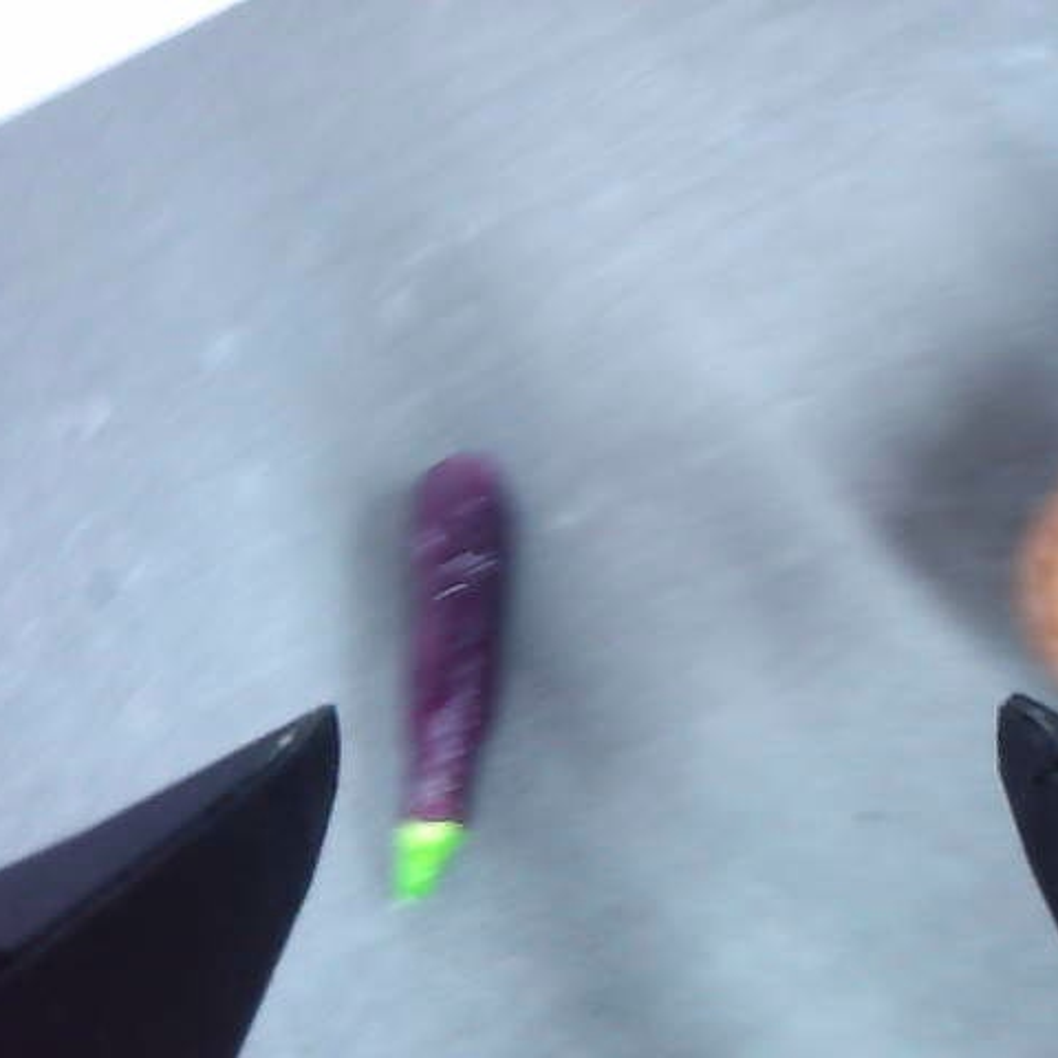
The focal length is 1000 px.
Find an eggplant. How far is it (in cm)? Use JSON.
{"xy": [452, 640], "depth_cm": 38.2}
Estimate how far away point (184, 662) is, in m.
0.424
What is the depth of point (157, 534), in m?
0.446
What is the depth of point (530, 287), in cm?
47.6
